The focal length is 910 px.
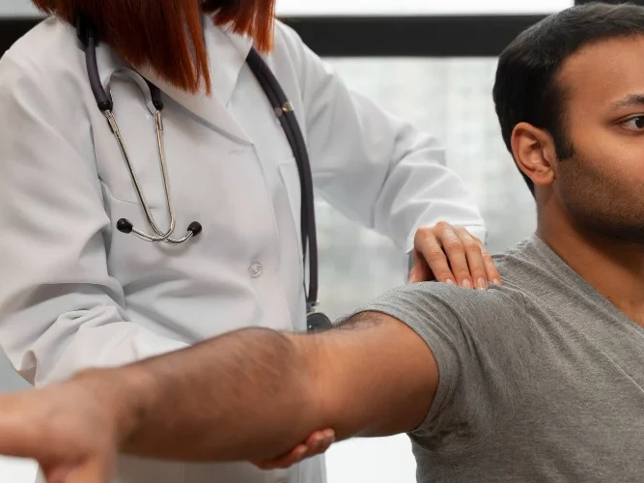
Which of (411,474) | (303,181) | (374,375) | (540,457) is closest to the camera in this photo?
(374,375)

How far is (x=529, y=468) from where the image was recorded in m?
1.00

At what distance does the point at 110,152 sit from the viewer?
3.73ft

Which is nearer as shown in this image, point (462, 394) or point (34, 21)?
point (462, 394)

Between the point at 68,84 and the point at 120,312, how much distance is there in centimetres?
29

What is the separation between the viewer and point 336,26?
7.04ft

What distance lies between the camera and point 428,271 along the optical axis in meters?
1.20

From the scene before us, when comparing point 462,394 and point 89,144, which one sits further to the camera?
point 89,144

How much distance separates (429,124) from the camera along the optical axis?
7.67ft

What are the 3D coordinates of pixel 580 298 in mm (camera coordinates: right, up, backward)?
(316, -70, -1121)

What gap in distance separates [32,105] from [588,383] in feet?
2.37

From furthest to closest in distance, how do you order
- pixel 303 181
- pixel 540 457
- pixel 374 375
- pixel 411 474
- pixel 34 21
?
pixel 34 21
pixel 411 474
pixel 303 181
pixel 540 457
pixel 374 375

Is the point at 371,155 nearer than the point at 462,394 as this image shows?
No

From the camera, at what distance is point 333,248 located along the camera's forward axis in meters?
2.34

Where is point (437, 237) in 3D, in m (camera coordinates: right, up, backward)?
(0.15, 0.01, -1.20)

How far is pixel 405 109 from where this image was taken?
233 cm

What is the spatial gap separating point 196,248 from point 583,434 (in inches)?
20.6

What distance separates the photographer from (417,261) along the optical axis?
3.99ft

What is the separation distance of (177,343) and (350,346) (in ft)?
0.95

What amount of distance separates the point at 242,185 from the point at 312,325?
23 centimetres

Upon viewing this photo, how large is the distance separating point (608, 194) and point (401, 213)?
467 mm

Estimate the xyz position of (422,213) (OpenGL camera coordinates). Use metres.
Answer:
(0.16, 0.05, -1.47)

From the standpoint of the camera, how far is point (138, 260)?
3.75ft
